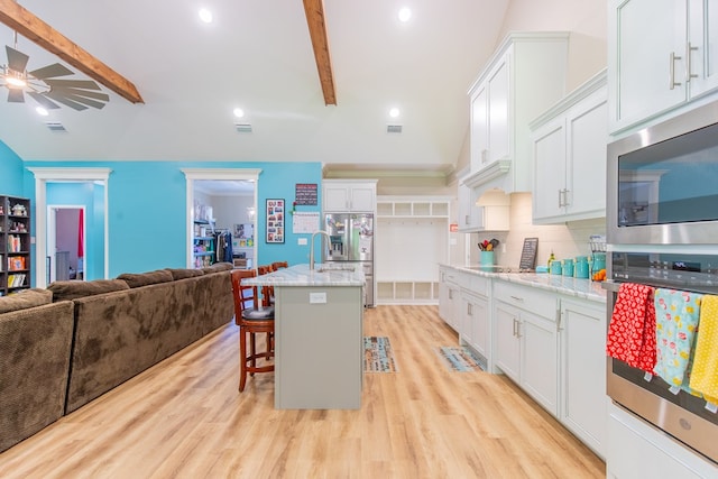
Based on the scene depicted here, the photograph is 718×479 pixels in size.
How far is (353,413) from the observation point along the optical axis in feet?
7.49

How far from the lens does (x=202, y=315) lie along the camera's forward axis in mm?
3893

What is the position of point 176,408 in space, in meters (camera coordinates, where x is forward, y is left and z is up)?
(2.34, 1.29, -1.19)

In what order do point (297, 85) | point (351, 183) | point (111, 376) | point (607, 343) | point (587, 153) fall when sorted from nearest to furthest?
point (607, 343) → point (587, 153) → point (111, 376) → point (297, 85) → point (351, 183)

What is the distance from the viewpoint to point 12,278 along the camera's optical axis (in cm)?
577

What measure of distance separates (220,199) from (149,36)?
19.3ft

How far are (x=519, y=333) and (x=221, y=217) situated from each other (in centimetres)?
942

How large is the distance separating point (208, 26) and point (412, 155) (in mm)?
3610

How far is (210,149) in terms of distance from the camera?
234 inches

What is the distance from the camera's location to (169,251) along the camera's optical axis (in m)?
6.08

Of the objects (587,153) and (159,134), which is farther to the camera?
(159,134)

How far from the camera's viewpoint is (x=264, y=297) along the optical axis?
3514mm

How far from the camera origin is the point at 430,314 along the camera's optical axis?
543 centimetres

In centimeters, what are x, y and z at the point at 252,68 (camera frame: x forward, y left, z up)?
(485, 155, 249)

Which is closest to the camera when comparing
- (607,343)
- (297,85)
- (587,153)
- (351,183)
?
(607,343)

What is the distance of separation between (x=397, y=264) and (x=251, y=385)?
4.12m

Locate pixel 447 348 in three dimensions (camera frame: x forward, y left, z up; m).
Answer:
(3.70, -0.98, -1.22)

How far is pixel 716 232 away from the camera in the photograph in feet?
3.22

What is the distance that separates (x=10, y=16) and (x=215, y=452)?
4682 millimetres

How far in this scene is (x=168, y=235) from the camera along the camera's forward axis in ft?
20.0

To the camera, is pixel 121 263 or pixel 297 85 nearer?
pixel 297 85

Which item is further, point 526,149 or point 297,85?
point 297,85

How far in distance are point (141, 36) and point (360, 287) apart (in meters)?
4.86
